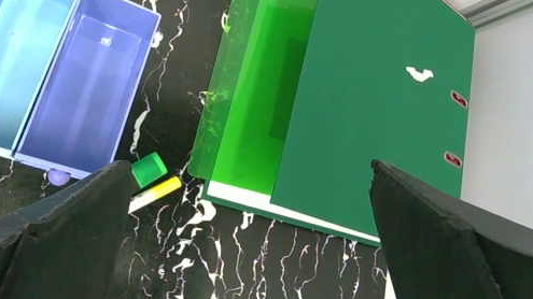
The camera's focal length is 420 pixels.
Is the blue bin @ [76, 123] closer to the image's right edge than to its left edge?
(1) yes (2) no
-> (2)
Turning the photo upside down by flipping it top to bottom, on which side would the blue bin @ [76, 123] appear, left or right?
(1) left (2) right
-> (1)
